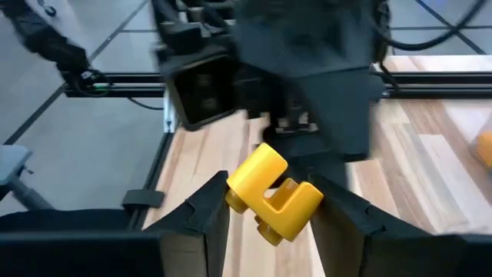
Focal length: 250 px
Report fingertip-to-yellow brick near <272, 198> range. Around 22 millimetres, I'd say.
